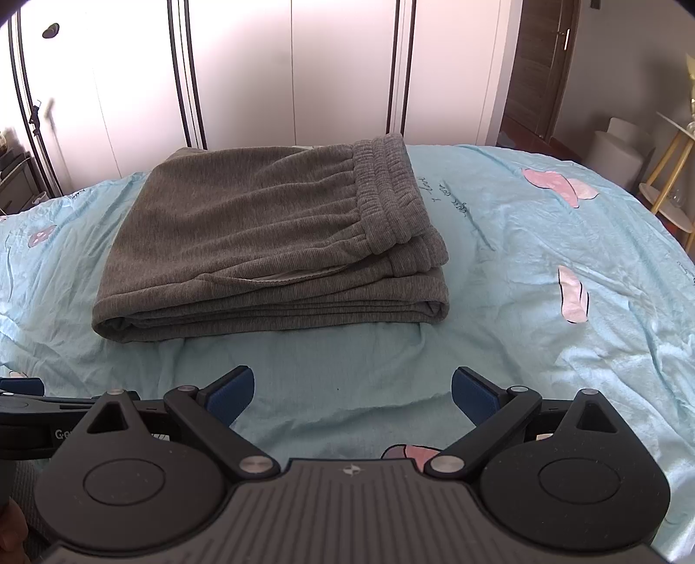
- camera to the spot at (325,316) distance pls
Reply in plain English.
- That's 26.8 cm.
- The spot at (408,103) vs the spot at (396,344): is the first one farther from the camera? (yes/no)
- Yes.
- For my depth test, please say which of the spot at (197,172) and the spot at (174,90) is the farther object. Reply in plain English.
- The spot at (174,90) is further away.
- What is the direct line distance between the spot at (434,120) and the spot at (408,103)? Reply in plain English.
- I get 13.8 cm.
